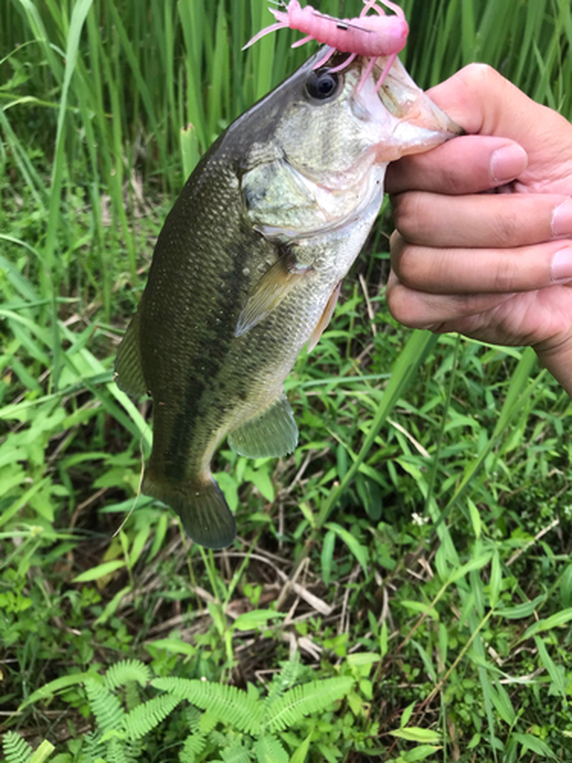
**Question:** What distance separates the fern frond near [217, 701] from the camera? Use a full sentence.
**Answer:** The depth of the fern frond near [217, 701] is 44.2 cm.

